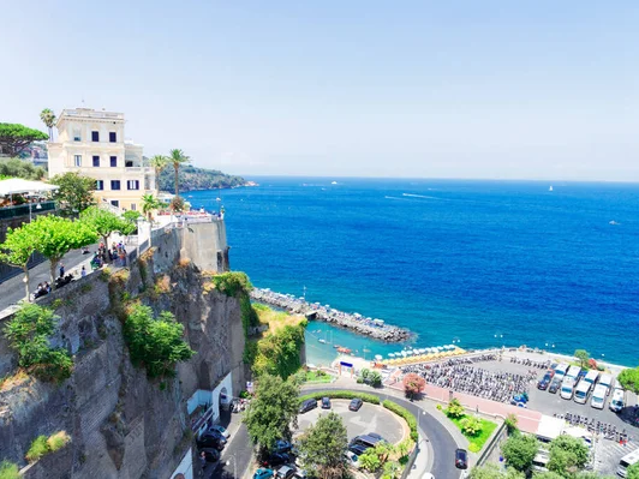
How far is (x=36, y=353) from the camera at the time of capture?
71.9ft

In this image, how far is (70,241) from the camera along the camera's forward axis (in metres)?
24.3

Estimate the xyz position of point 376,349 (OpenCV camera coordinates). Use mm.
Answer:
(8916, 17256, 70178)

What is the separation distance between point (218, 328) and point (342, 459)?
17508 millimetres

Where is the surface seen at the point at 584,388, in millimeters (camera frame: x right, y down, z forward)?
(32248, 18150, 54107)

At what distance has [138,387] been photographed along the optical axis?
29.5m

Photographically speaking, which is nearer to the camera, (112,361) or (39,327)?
(39,327)

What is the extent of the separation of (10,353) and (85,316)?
17.0ft

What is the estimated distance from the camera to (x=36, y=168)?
59.7 metres

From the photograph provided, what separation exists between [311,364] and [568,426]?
32.1 meters

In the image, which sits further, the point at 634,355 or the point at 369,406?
the point at 634,355

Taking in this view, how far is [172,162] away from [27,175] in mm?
17043

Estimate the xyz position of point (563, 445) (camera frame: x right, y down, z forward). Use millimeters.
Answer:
(20807, 17595, 37878)

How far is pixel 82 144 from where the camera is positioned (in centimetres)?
5176

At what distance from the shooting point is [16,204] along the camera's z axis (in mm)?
37457

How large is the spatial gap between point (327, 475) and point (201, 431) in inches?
499

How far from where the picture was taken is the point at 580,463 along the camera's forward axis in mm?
36701

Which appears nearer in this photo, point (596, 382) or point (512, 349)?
point (596, 382)

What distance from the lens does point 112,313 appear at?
28.9m

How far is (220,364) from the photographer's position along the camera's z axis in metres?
44.6

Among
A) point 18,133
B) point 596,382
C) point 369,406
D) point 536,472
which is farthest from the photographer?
point 18,133

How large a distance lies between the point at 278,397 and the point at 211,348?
9.86 m

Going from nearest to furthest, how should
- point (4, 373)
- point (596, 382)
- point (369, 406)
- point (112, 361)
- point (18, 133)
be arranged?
point (4, 373) < point (112, 361) < point (369, 406) < point (596, 382) < point (18, 133)
